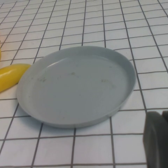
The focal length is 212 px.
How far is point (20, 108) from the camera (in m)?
0.342
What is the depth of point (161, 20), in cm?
49.4
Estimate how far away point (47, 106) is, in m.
0.331
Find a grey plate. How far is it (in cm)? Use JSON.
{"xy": [75, 86], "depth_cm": 35.8}
